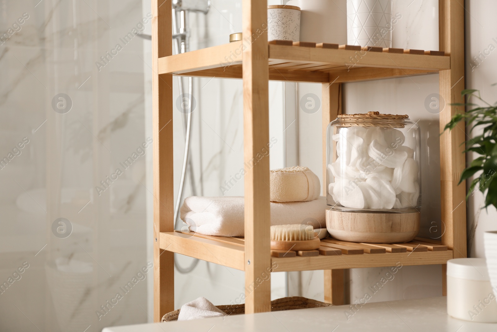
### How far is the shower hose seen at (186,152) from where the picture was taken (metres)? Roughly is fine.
2.15 metres

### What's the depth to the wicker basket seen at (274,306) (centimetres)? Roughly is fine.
167 centimetres

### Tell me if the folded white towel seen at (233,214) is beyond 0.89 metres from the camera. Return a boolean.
True

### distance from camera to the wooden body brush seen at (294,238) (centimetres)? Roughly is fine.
143 centimetres

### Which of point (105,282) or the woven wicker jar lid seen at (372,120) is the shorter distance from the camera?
The woven wicker jar lid seen at (372,120)

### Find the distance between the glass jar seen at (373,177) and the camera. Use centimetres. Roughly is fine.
151 centimetres

